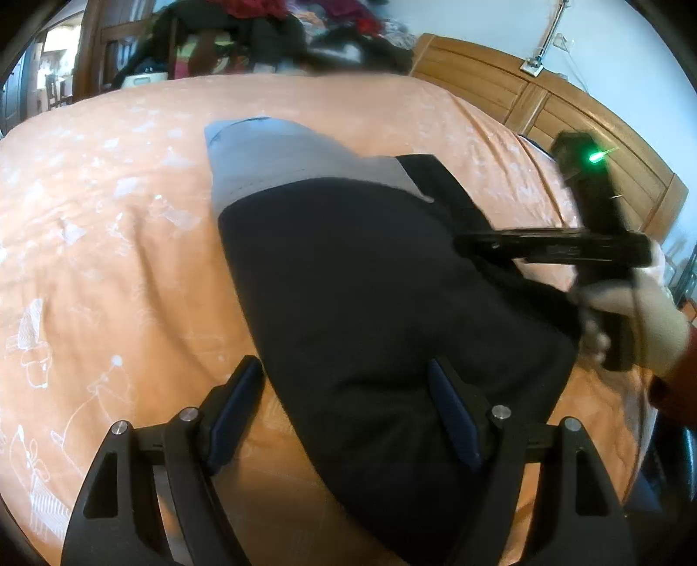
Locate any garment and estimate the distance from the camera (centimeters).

(348, 279), 13 centimeters

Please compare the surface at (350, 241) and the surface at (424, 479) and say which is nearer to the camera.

surface at (424, 479)

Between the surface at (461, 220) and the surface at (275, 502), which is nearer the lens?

surface at (275, 502)

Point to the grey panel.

(279, 161)

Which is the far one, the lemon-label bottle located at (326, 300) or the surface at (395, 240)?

No lemon-label bottle visible.

